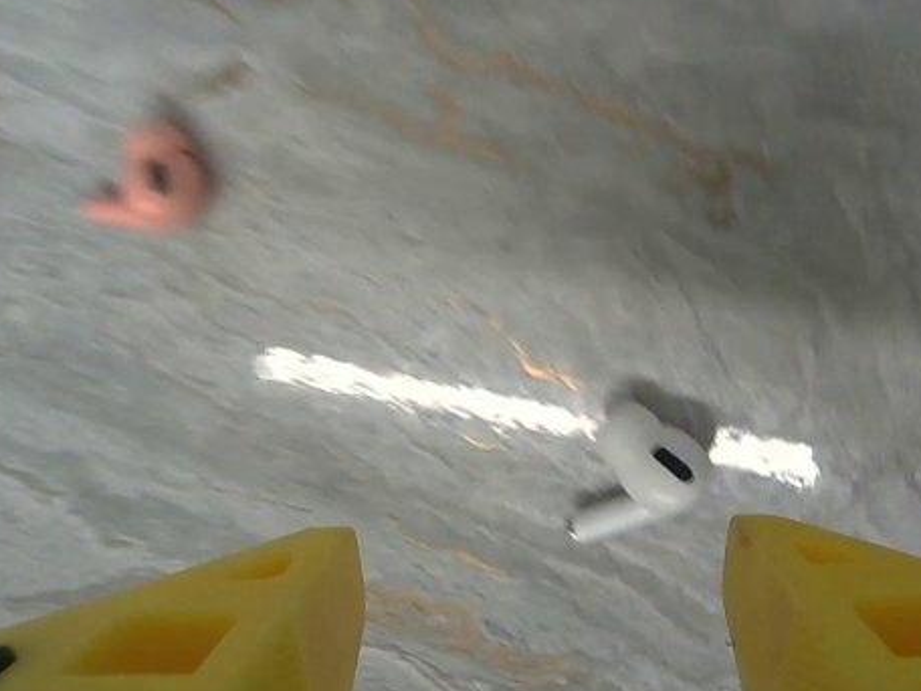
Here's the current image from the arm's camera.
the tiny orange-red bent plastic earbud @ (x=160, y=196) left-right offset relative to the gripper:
Left 2.9 inches.
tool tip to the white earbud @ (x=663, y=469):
1.9 inches.
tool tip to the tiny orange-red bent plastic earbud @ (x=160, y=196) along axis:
2.9 inches.
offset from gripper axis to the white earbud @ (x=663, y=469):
Right 0.8 inches / down 0.8 inches.
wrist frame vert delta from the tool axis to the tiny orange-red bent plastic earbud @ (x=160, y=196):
Up 0.7 inches.
